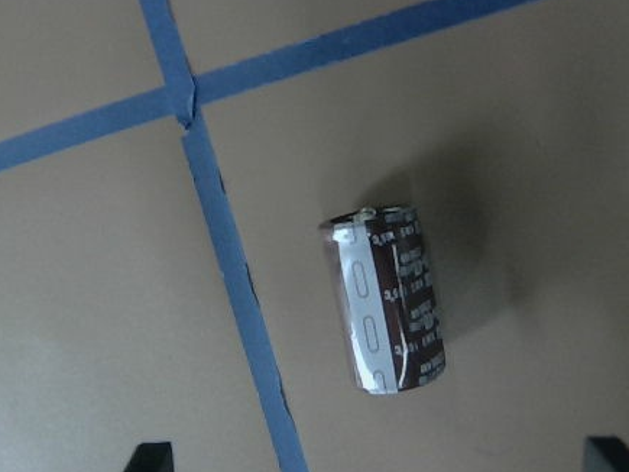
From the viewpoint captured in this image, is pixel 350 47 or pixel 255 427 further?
pixel 255 427

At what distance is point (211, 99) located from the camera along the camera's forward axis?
8.73 inches

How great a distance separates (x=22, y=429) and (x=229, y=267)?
0.108 m

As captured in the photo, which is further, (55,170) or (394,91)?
(55,170)

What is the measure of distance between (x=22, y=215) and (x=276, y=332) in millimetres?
102

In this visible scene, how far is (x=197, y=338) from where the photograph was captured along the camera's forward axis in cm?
23.8

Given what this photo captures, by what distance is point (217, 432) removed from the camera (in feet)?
0.796

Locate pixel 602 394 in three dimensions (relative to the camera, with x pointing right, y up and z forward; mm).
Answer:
(91, -50, 212)

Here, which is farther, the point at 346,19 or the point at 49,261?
the point at 49,261

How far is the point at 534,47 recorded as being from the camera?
198 millimetres

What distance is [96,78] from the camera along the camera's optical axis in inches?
9.01

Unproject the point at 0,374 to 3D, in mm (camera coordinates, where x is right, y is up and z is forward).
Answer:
(-119, -52, 257)

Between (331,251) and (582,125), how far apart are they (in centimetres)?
8.4

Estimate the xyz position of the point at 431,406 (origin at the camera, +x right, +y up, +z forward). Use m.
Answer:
(0.039, -0.056, 0.224)

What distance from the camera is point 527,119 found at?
202mm

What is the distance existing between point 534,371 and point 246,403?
0.323ft

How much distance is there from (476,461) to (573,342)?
2.02 inches

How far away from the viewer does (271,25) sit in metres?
0.213

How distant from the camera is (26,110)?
0.236 meters

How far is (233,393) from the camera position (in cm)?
23.9

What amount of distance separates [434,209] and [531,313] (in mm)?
45
